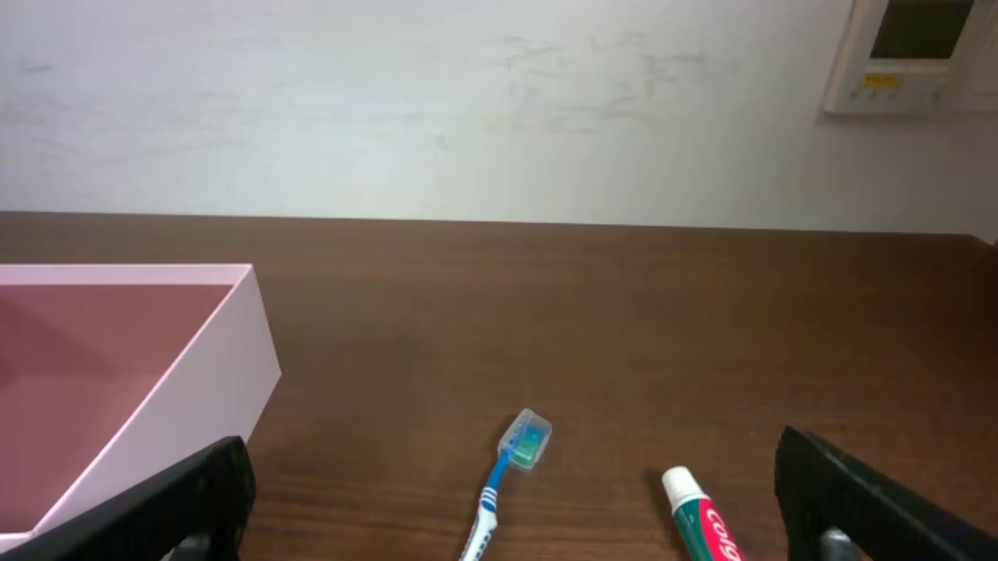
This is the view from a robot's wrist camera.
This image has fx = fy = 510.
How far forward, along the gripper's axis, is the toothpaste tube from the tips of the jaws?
Around 9.9 cm forward.

